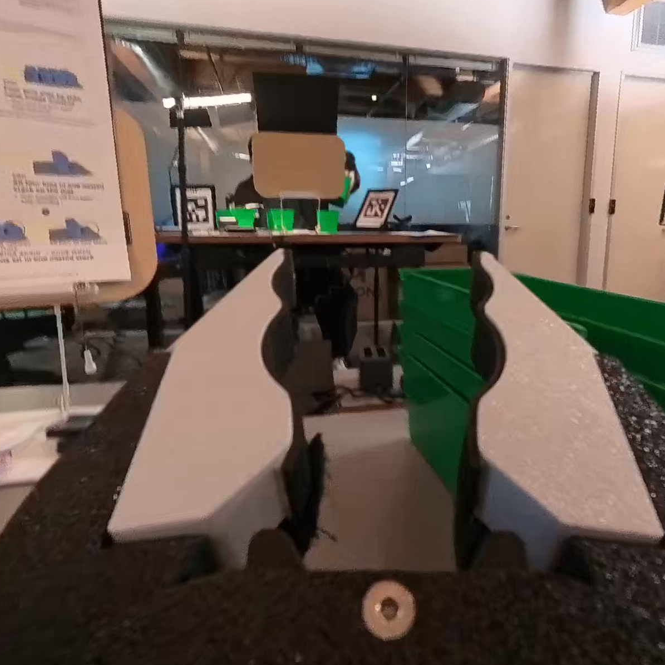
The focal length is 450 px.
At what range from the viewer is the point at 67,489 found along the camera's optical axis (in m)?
0.07

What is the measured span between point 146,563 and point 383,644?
32mm

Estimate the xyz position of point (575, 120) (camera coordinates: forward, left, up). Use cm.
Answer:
(398.5, -240.5, 211.3)

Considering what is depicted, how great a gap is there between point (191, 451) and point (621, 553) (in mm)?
64

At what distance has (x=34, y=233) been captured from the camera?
493 mm

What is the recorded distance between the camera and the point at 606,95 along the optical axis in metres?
3.90

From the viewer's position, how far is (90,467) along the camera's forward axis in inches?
2.98

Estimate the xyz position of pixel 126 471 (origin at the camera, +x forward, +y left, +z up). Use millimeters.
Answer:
(75, 30, -20)

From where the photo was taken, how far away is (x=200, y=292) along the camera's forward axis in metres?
2.10

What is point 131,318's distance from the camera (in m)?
4.05

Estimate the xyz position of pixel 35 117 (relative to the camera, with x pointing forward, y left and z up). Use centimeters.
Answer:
(50.1, 31.0, 23.5)

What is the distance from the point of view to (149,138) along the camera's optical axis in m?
3.80

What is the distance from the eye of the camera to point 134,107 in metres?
3.81

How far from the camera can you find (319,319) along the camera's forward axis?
245.1cm
